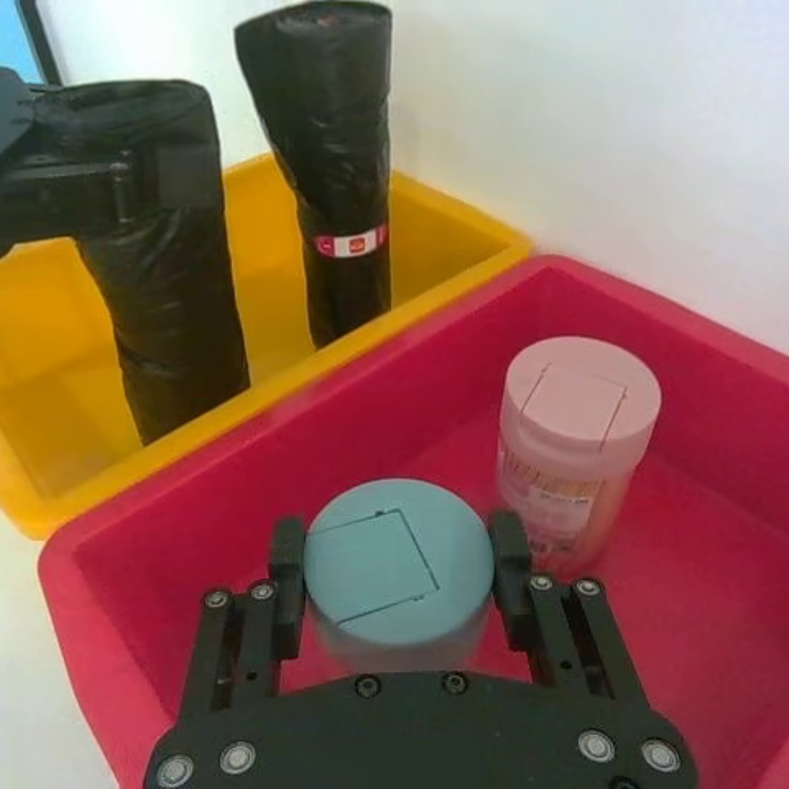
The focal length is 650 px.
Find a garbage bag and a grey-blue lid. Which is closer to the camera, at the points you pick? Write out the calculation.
Garbage bag: pixel (160, 270), depth ≈ 21.7 cm
Grey-blue lid: pixel (396, 551), depth ≈ 15.4 cm
Compare the depths: 15.4 < 21.7
Closer to the camera: grey-blue lid
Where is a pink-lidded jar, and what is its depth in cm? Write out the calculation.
Position in the image: (584, 401)
Opposite edges: (499, 432), (630, 475)
Span in pixels = √((630 − 499)² + (475 − 432)²) = 138 px
True span ≈ 4.3 cm
Depth = focal length × true span / span in pixels = 650 × 4.3 / 138 = 20.3 cm
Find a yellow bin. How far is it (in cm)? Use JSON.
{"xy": [5, 341], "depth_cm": 32.3}
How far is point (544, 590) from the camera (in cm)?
14.1
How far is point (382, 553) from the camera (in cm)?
15.3
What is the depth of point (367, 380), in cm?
23.9
